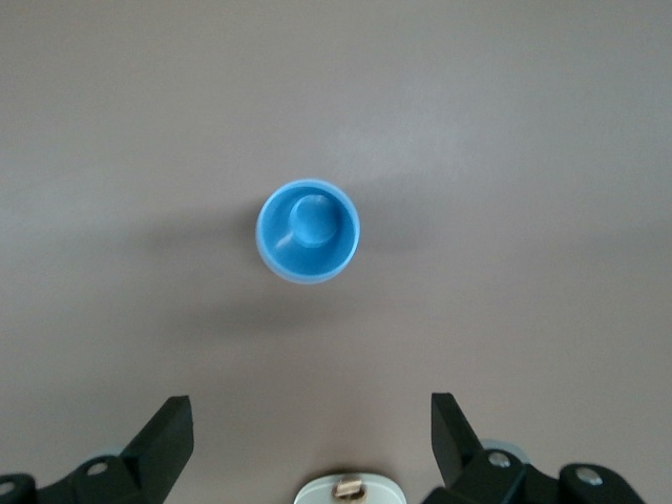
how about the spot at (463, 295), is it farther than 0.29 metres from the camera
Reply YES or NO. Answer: YES
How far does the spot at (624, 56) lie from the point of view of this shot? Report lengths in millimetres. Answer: 409 millimetres.
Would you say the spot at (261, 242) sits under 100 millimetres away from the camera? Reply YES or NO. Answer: NO
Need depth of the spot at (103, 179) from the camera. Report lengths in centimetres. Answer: It's about 43 centimetres away.
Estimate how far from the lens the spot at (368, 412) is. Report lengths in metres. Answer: Roughly 0.47 metres from the viewpoint.
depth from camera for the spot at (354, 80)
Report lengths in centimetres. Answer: It's about 41 centimetres away.
